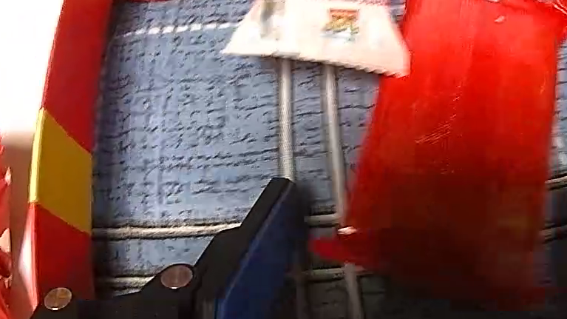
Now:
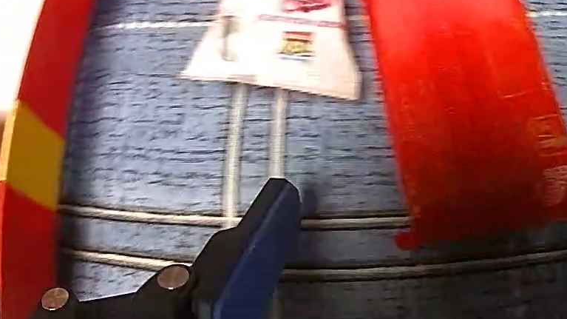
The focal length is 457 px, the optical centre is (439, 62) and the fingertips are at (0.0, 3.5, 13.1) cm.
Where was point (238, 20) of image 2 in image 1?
[280, 0]
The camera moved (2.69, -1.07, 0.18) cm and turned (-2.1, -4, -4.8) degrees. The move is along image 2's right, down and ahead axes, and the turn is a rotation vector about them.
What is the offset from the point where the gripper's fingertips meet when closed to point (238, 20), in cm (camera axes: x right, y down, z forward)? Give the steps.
Match in image 1: (280, 0)
Lens distortion: too large to triangulate
Estimated depth ~ 13.8 cm
Right of the camera ~ -6.5 cm
Down from the camera ~ -1.4 cm
From the fingertips = (right, down, depth) - fingertips = (-6.5, -1.4, 13.8) - (0.0, 3.5, 13.1) = (-6.5, -4.9, 0.7) cm
If I closed now, would that point be between the fingertips? no
